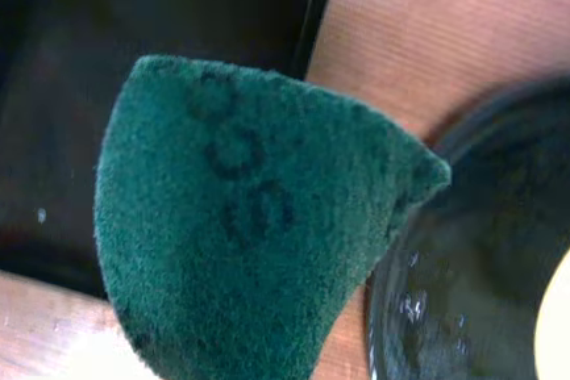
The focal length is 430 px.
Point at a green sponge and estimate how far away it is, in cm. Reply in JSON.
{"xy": [263, 180], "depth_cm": 6.2}
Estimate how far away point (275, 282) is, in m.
0.063
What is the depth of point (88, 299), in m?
0.261
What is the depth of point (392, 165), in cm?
6.9
